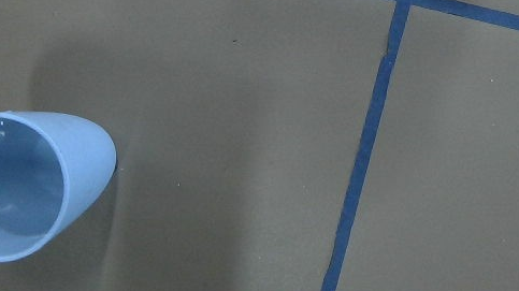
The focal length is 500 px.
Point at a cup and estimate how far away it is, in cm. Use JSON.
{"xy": [11, 176], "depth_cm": 32.8}
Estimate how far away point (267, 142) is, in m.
0.357
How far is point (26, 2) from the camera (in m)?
0.365
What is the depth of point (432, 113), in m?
0.350
